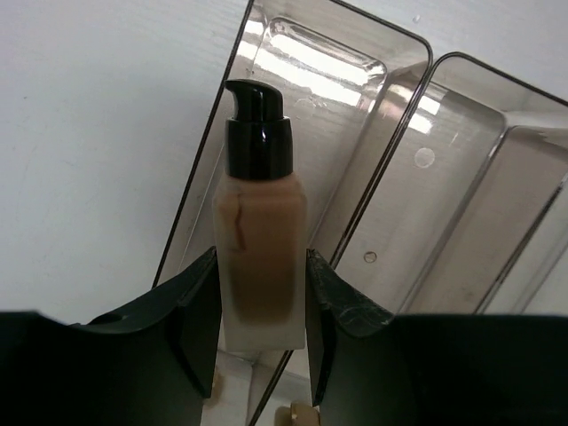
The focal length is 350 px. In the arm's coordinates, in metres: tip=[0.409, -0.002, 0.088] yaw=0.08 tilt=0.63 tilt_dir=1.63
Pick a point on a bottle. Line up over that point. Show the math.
Bottle: at (262, 240)
Going straight down, the gripper lands at: (264, 255)
Error right in the picture: about 0.000 m
Error up in the picture: about 0.015 m
Picture right, in the arm's axes = (cos(yaw), sin(yaw)) = (cos(0.08), sin(0.08)) = (0.997, 0.080)
Picture up, in the arm's axes = (-sin(yaw), cos(yaw)) = (-0.080, 0.997)
Move = error right * picture right + error up * picture up = 0.000 * (0.997, 0.080) + 0.015 * (-0.080, 0.997) = (-0.001, 0.015) m
New position = tip + move = (0.409, -0.002) + (-0.001, 0.015) = (0.408, 0.013) m
Length of the move = sqrt((-0.001)^2 + 0.015^2) = 0.015 m
Lined up before moving (within 0.02 m)? 0.015 < 0.02, so yes
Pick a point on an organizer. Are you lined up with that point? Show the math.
Organizer: at (390, 133)
Going straight down, the gripper lands at: (264, 255)
Error right in the picture: about 0.073 m
Error up in the picture: about 0.049 m
Picture right, in the arm's axes = (cos(yaw), sin(yaw)) = (cos(0.08), sin(0.08)) = (0.997, 0.080)
Picture up, in the arm's axes = (-sin(yaw), cos(yaw)) = (-0.080, 0.997)
Move = error right * picture right + error up * picture up = 0.073 * (0.997, 0.080) + 0.049 * (-0.080, 0.997) = (0.069, 0.055) m
New position = tip + move = (0.409, -0.002) + (0.069, 0.055) = (0.478, 0.053) m
Length of the move = sqrt(0.069^2 + 0.055^2) = 0.088 m
Lined up (within 0.02 m)? 0.088 >= 0.02, so no
